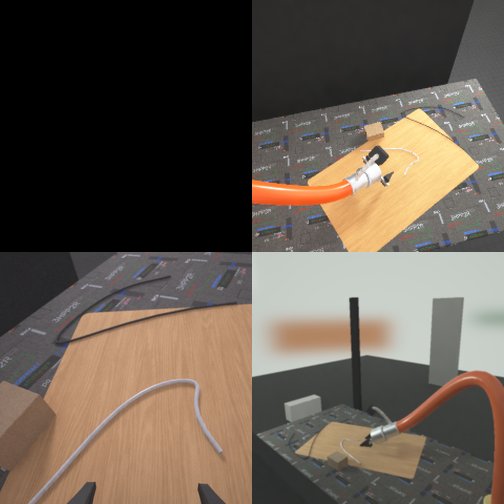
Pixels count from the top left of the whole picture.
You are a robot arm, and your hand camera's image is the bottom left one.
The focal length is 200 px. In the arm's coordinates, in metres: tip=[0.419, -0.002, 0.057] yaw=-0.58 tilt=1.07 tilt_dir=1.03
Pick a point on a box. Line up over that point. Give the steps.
Box: at (17, 423)
Going straight down, the gripper lands at: (149, 495)
Error right in the picture ≈ -0.116 m
Error up in the picture ≈ 0.053 m
Picture right, in the arm's axes = (cos(yaw), sin(yaw)) = (cos(-0.58), sin(-0.58)) = (0.836, -0.548)
Picture up, in the arm's axes = (-sin(yaw), cos(yaw)) = (0.548, 0.836)
Move = error right · picture right + error up · picture up = -0.116 · (0.836, -0.548) + 0.053 · (0.548, 0.836) = (-0.068, 0.108) m
New position = tip + move = (0.419, -0.002) + (-0.068, 0.108) = (0.351, 0.106) m
Distance to move = √((-0.068)² + 0.108²) = 0.128 m
Lined up already (within 0.02 m)? 0.128 ≥ 0.02, so no
